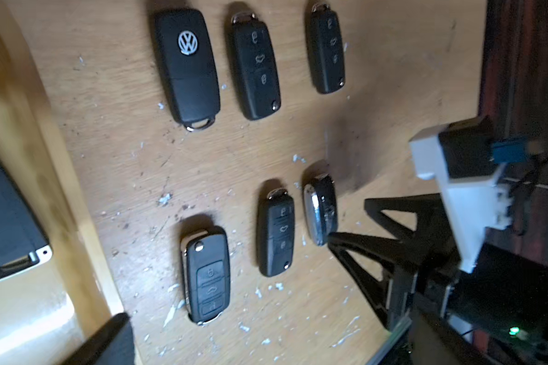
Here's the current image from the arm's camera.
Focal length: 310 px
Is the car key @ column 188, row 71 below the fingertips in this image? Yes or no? No
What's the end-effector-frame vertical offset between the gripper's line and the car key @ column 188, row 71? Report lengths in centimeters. 4.3cm up
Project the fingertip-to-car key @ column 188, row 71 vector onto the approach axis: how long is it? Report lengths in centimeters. 12.7cm
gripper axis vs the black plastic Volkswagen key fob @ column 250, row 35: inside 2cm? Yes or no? No
